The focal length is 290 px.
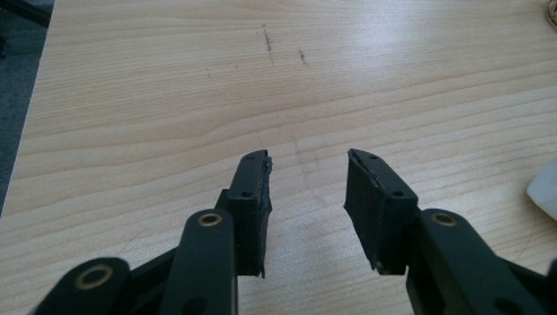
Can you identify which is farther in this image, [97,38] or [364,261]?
[97,38]

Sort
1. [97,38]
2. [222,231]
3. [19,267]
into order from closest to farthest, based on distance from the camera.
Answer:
[222,231], [19,267], [97,38]

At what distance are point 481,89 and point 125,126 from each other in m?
0.219

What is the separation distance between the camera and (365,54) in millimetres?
194

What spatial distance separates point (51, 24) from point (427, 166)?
266 mm

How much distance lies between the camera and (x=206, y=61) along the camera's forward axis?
0.613 ft

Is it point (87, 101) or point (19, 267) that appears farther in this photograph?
point (87, 101)

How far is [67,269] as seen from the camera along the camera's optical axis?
0.402ft

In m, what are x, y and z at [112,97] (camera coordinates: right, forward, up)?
(-0.099, 0.170, 0.036)

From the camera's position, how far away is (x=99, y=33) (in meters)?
0.198

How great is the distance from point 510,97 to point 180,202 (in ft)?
0.680

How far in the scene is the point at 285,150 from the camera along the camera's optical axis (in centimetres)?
15.5

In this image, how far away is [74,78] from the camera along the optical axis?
0.581ft

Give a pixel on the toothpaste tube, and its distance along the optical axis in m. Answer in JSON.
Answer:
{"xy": [544, 193], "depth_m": 0.130}

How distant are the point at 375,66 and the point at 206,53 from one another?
11.3 cm

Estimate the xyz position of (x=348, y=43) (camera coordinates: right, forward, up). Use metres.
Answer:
(0.050, 0.199, 0.079)

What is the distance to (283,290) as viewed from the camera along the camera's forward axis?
0.120m

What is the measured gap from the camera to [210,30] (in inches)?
7.95
